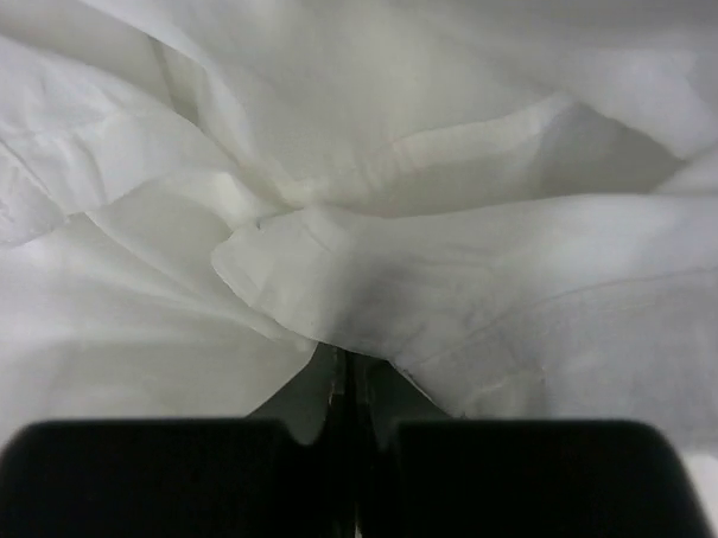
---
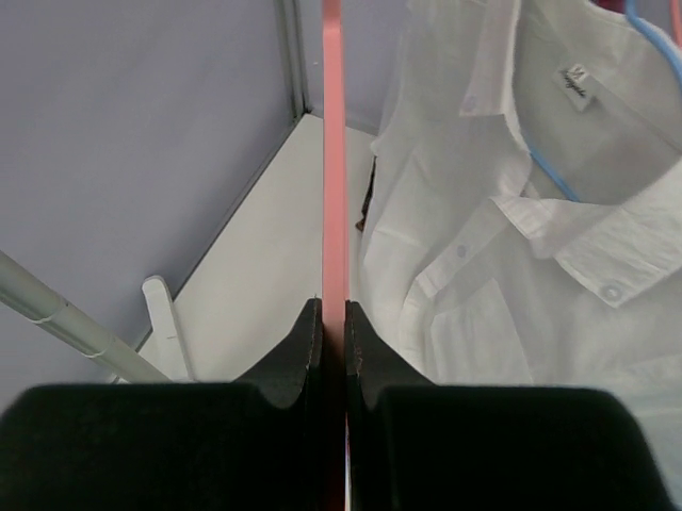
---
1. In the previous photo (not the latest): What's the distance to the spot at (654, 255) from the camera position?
0.120 metres
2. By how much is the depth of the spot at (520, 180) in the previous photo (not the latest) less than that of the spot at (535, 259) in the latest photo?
0.192 metres
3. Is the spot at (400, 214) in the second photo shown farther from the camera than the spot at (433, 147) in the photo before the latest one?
yep
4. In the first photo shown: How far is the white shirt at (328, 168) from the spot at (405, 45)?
0.037 metres
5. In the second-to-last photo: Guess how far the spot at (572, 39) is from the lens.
0.116 metres
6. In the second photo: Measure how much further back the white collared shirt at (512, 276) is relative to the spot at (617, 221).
0.129 metres
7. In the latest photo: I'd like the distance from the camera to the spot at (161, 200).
0.551 metres
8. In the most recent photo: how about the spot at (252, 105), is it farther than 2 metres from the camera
nope
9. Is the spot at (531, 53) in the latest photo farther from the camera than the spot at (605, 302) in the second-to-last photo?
yep
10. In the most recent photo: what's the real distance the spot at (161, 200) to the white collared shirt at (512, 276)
0.443 metres
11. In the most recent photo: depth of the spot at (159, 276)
0.602 metres
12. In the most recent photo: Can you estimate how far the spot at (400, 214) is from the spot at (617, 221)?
0.283 metres
